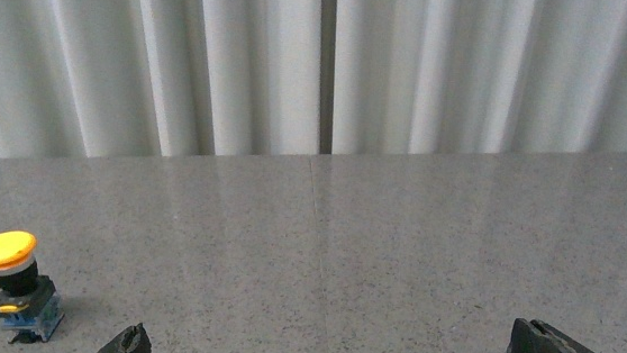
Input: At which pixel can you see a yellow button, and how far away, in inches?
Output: x=16, y=288, 11.8 inches
